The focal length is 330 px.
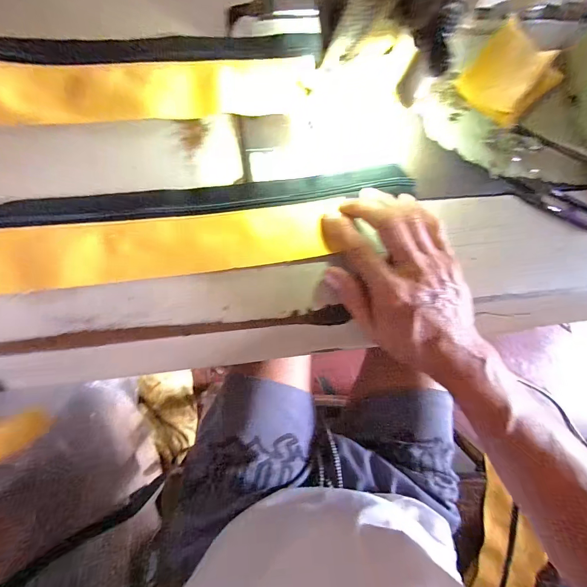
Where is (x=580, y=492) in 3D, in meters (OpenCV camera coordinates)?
(0.215, 0.149, 0.244)

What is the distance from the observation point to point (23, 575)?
19.75 inches

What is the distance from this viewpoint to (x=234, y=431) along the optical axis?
0.397 metres

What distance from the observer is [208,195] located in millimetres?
268

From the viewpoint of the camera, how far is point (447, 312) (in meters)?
0.246

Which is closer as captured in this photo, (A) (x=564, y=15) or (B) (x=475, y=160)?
(B) (x=475, y=160)

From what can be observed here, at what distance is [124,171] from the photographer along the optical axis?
25.7 centimetres

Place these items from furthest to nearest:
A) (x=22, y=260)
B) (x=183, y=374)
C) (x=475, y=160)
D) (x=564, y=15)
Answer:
(x=183, y=374), (x=564, y=15), (x=475, y=160), (x=22, y=260)

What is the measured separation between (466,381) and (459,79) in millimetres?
272

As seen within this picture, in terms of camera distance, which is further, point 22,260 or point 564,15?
point 564,15

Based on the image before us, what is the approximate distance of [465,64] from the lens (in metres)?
0.302

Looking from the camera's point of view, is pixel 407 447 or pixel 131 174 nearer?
pixel 131 174

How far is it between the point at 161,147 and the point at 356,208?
163 millimetres

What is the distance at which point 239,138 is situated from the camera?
10.78 inches

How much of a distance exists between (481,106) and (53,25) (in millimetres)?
637

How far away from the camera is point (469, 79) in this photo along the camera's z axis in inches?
11.94

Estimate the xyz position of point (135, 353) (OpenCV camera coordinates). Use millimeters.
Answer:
(-126, 48, 261)

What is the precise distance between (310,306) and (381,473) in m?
0.268

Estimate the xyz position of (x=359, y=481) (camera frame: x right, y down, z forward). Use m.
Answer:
(0.080, 0.228, 0.397)

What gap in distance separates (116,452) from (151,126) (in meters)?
0.581

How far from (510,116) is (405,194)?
12.8 centimetres

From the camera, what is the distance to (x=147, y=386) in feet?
2.760

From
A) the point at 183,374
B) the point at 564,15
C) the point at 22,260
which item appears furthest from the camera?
the point at 183,374
